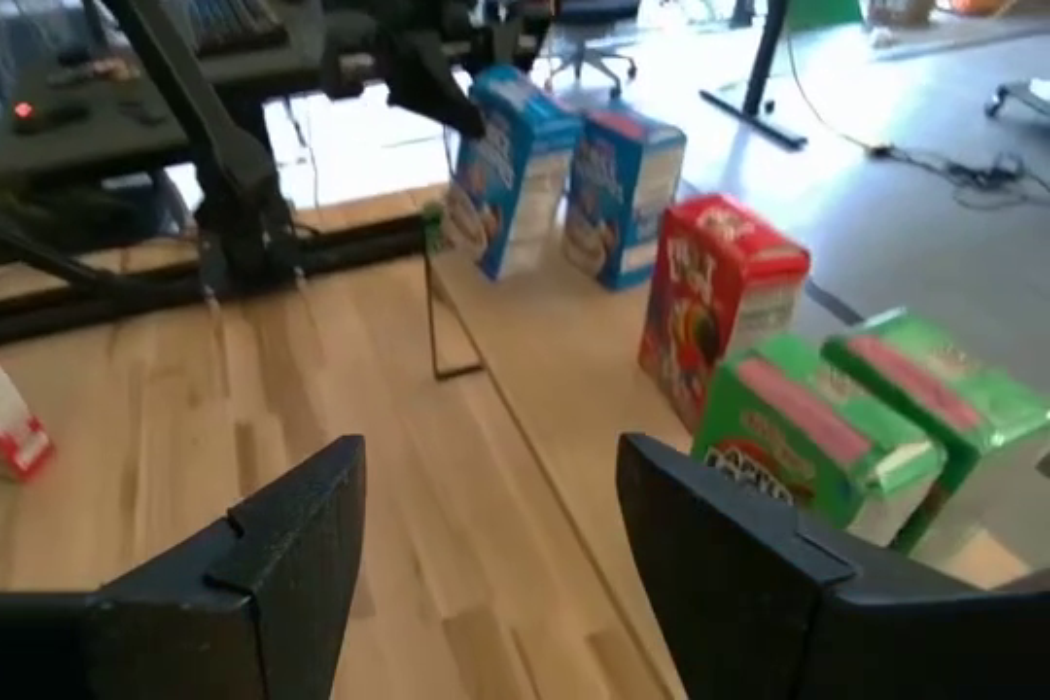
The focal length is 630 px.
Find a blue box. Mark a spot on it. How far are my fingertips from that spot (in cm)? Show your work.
Where the fingertips would meet: pixel (500, 458), depth ≈ 10.9 cm
Blue box: pixel (512, 172), depth ≈ 40.1 cm
Forward = object depth - fingertip depth = 40.1 - 10.9 = 29.2 cm
Right of the fingertips ≈ 3.6 cm
Down from the fingertips ≈ -13.2 cm
Distance = √(forward² + right² + down²) = √(29.2² + 3.6² + (-13.2)²) = 32.2 cm
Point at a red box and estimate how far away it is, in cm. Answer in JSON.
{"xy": [732, 265], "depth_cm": 31.3}
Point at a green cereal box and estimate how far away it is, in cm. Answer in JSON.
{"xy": [802, 434], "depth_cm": 23.0}
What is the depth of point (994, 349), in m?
1.806
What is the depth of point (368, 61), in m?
0.424
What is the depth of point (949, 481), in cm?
22.9
